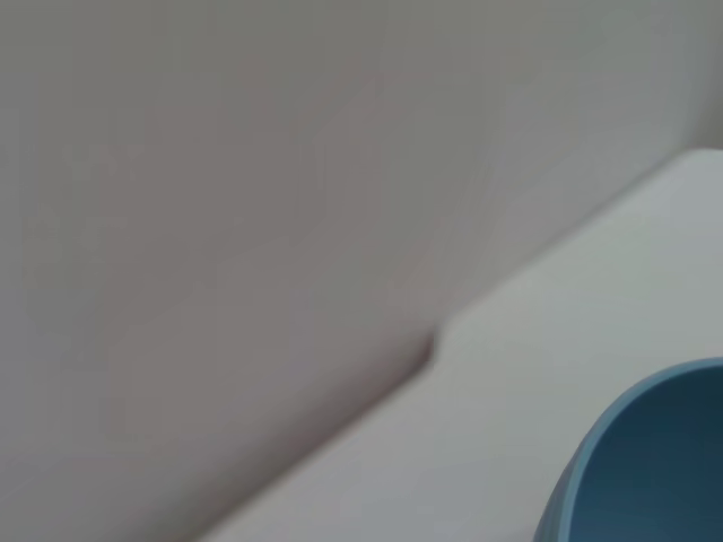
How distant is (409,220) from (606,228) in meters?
0.215

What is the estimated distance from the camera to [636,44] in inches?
21.53

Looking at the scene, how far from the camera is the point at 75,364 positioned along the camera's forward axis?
11.45 inches

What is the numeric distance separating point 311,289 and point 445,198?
0.116 metres

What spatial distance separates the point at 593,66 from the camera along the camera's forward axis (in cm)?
51.2

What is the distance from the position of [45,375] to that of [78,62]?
12.5cm

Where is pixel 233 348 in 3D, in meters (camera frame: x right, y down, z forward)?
(-0.062, 0.038, 0.354)

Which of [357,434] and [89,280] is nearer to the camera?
[89,280]

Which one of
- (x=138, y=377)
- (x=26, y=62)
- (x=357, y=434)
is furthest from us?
(x=357, y=434)

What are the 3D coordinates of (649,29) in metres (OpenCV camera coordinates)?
(0.234, -0.194, 0.552)

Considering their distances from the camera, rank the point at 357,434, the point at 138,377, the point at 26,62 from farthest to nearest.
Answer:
the point at 357,434 → the point at 138,377 → the point at 26,62

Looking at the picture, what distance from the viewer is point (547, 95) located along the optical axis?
48.1 cm

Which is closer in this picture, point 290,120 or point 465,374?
point 290,120

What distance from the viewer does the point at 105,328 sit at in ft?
0.968

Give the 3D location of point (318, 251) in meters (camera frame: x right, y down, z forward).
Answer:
(-0.019, -0.012, 0.372)

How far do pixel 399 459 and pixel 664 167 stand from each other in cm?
42.5

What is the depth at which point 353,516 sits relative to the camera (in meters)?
0.343

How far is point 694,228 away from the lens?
544 millimetres

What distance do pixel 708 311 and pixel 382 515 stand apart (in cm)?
26.5

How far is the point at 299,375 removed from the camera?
1.315ft

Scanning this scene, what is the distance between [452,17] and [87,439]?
0.285 meters

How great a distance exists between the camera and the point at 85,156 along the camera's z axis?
0.261 metres
